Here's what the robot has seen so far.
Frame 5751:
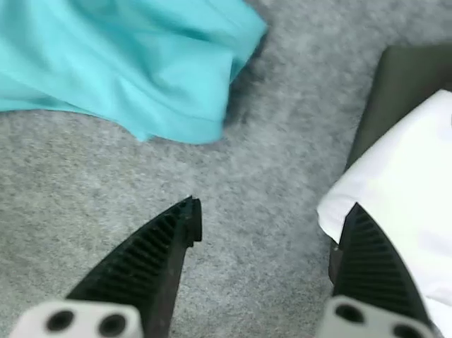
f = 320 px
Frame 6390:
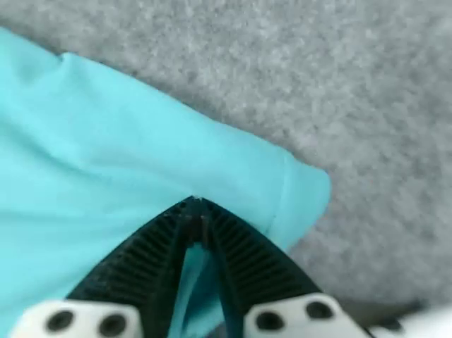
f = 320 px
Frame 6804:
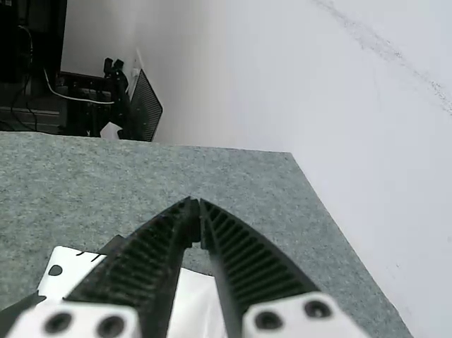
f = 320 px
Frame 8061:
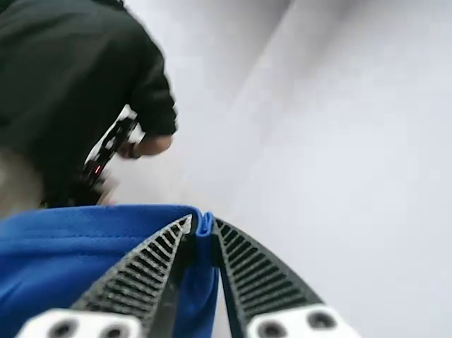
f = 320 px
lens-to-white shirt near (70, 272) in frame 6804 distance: 257 mm
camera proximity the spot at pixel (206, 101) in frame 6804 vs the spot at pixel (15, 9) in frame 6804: The spot at pixel (206, 101) in frame 6804
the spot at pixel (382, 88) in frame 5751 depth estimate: 160 mm
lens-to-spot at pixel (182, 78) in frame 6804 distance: 934 mm
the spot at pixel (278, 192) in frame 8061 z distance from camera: 1285 mm
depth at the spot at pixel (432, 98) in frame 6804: 355 mm
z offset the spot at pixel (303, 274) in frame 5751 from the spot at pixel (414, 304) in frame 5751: 156 mm
